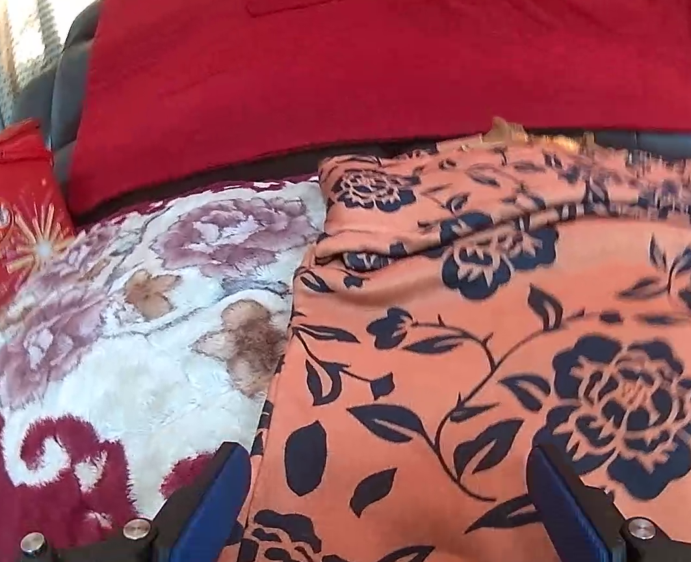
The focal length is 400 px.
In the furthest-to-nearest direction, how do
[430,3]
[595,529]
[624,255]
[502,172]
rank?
1. [430,3]
2. [502,172]
3. [624,255]
4. [595,529]

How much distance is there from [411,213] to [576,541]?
8.60 inches

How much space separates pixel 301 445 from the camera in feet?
0.483

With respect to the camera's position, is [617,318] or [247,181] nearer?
[617,318]

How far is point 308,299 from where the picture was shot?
21.8cm

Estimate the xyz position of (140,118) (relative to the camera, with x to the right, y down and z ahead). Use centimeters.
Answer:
(-31.5, -25.5, 51.7)

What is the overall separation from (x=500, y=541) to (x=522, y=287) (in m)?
0.116

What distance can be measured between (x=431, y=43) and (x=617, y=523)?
0.535m

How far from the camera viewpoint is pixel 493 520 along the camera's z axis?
103 millimetres

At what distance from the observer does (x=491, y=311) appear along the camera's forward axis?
174 mm

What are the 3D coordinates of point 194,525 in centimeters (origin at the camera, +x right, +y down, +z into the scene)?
(-3.4, 5.1, 6.9)

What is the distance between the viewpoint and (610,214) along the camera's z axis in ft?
0.615

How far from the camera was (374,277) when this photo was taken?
0.209m

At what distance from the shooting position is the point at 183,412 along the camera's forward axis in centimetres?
17.0

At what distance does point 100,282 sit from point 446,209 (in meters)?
0.269

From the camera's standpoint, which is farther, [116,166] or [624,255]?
[116,166]

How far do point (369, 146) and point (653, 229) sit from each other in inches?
13.87

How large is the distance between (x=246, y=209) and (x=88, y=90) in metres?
0.515

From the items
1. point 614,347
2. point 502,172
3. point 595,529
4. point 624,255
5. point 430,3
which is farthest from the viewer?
point 430,3

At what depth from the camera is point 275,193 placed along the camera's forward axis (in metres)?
0.379

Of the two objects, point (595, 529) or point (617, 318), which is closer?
point (595, 529)

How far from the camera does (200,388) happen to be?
182mm

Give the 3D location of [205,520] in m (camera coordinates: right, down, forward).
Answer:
(-0.033, 0.053, 0.075)
